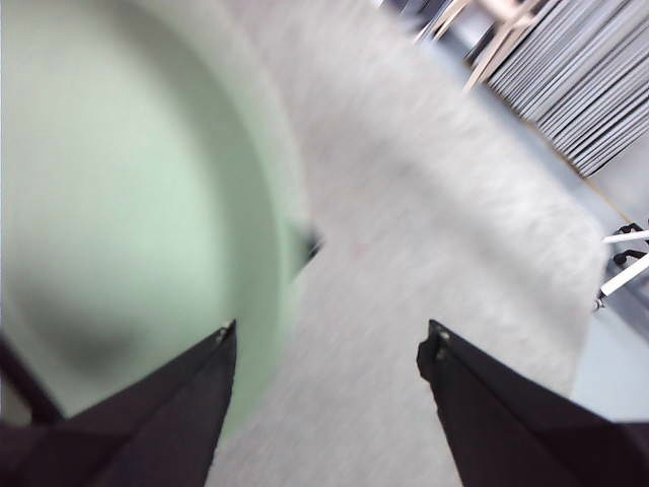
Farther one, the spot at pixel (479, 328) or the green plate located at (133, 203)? The spot at pixel (479, 328).
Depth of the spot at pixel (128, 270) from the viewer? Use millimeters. 213 mm.
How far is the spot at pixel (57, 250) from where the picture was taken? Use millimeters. 207 mm.
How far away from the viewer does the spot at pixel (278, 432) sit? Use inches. 11.6 in.
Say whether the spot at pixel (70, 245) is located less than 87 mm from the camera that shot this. Nope.
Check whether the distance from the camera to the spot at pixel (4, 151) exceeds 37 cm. Nope.
